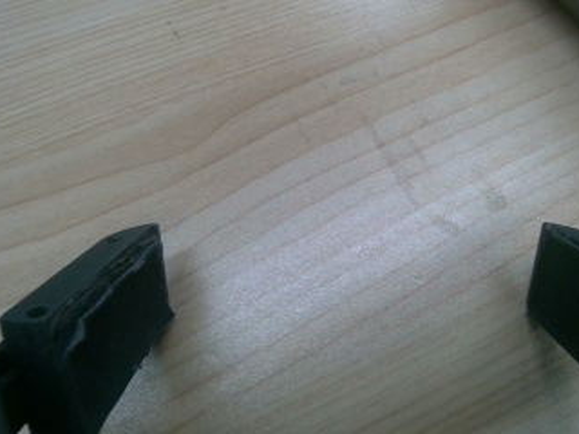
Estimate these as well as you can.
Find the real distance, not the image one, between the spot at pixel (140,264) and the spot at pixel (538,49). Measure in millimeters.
roughly 137 mm
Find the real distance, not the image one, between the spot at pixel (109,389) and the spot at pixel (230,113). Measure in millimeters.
roughly 83 mm
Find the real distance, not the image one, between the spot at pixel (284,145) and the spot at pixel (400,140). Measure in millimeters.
roughly 34 mm
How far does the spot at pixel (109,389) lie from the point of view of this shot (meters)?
I'd estimate 0.068 m.
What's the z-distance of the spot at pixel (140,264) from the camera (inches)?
Approximately 3.0 in.
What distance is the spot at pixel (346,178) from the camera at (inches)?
About 4.4 in.
